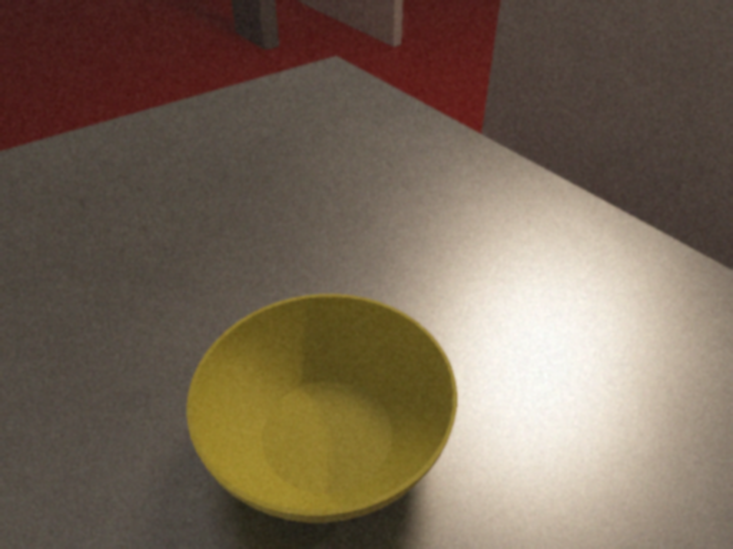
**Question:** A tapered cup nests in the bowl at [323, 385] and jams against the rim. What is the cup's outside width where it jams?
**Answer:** 0.10 meters

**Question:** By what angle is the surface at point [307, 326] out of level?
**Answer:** 58°

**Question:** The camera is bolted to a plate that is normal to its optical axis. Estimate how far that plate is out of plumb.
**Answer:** 42°

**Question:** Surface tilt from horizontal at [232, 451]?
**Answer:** 46°

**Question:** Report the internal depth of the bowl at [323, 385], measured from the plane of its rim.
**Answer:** 0.03 meters

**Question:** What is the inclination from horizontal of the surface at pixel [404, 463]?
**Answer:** 44°

